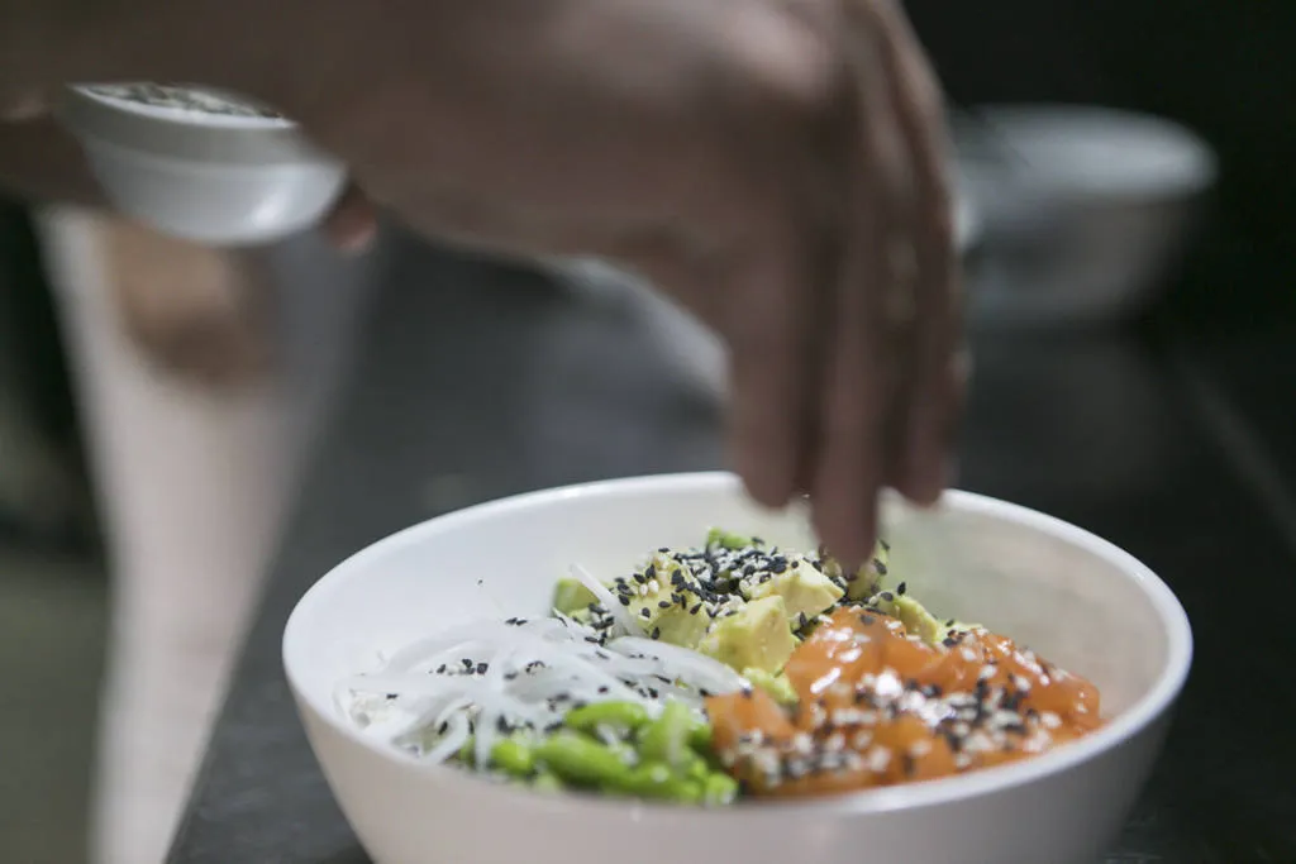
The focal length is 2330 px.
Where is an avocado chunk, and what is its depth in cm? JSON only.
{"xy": [919, 617], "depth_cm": 52.4}
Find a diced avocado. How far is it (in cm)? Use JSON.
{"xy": [800, 591], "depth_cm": 52.6}
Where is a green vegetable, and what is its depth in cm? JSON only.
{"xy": [580, 759], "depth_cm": 45.8}
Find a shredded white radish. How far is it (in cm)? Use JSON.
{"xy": [517, 683], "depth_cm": 49.8}
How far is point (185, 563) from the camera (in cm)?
115.6
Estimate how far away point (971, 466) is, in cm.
81.4
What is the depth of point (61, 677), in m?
1.242
